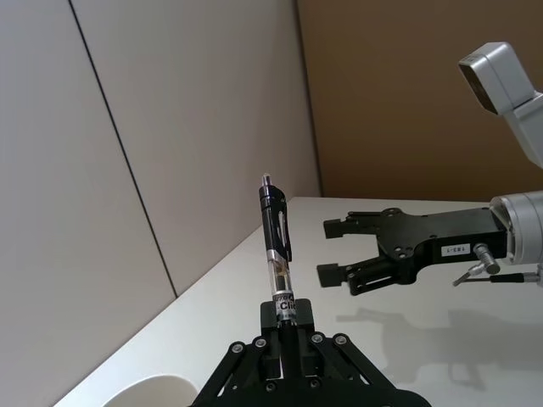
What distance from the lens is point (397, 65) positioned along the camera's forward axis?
736mm

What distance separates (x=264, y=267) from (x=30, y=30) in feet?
1.494

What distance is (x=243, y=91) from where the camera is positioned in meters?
0.667

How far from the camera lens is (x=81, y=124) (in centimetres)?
40.9

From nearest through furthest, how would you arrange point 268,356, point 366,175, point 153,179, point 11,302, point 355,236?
point 268,356 < point 11,302 < point 153,179 < point 355,236 < point 366,175

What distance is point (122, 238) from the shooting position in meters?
0.463

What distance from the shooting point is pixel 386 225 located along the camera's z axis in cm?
30.7

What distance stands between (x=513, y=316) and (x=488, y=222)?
207mm

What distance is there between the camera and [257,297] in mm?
515

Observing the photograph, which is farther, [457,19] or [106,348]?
[457,19]

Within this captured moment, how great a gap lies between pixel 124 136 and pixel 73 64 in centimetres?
10.4

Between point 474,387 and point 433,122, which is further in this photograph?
point 433,122

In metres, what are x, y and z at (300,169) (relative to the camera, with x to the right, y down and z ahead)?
(0.073, -0.079, 0.892)

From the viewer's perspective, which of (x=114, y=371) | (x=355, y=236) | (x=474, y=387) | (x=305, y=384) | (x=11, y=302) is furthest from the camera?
(x=355, y=236)

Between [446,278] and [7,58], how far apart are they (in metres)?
0.603

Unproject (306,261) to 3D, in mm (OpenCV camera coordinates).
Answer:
(58, 110, 587)

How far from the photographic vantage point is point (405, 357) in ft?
1.207

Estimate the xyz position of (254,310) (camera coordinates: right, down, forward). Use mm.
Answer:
(-28, 163, 486)

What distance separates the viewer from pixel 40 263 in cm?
37.5

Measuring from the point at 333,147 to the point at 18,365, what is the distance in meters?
0.770

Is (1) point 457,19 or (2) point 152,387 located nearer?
(2) point 152,387

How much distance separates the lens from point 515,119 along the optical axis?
8.95 inches

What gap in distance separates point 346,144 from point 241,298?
1.728ft
